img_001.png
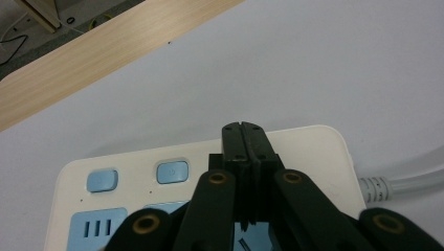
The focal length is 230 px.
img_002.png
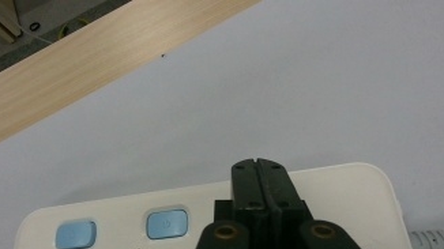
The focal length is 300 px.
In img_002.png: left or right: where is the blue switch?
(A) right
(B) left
(B) left
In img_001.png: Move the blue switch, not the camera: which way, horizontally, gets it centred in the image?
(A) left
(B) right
(B) right
